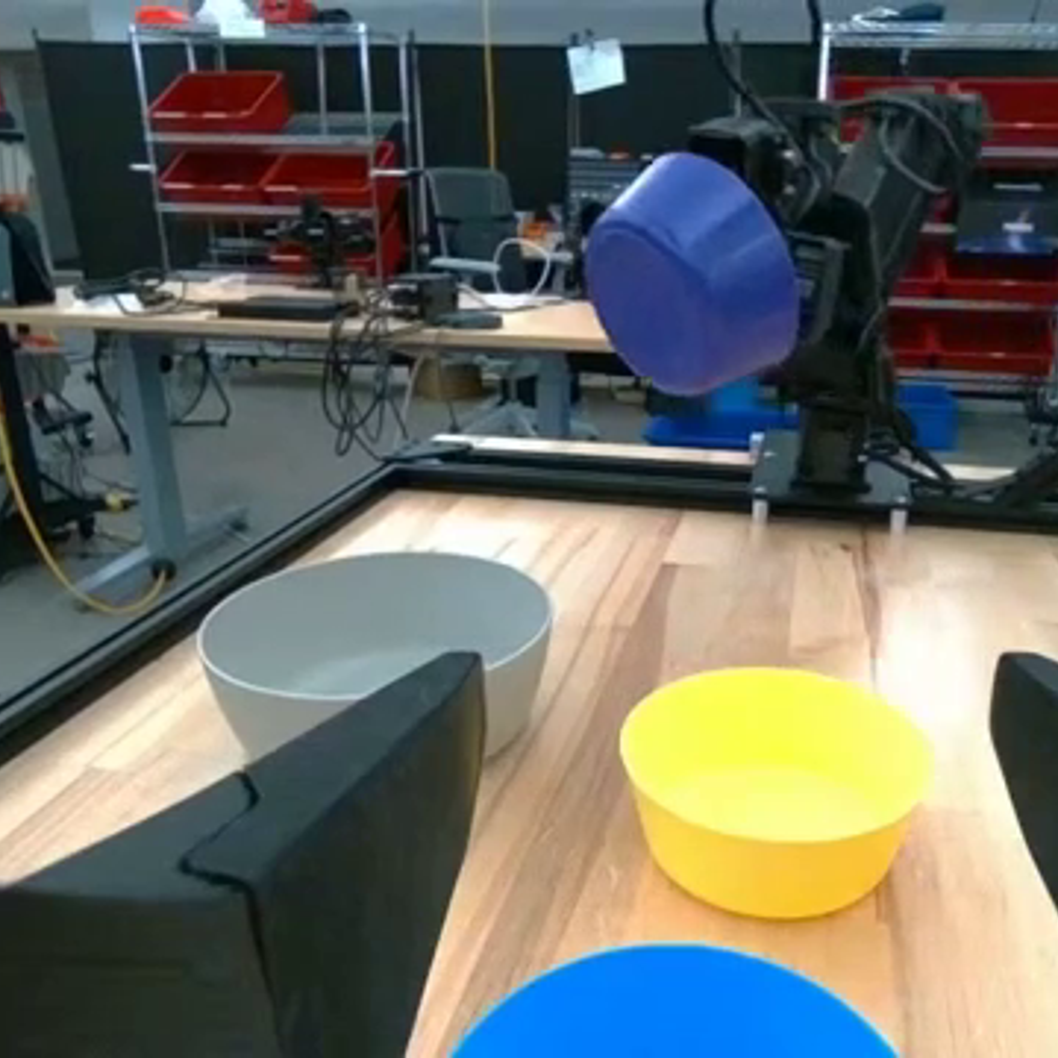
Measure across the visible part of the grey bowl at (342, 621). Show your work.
Actual size: about 14.7 cm
Edge pixels: (201, 656), (545, 652)
Apparent size = sqrt((545 - 201)^2 + (656 - 652)^2) = 344 px
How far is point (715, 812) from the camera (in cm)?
39.2
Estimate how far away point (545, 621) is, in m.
0.439
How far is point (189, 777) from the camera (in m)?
0.417
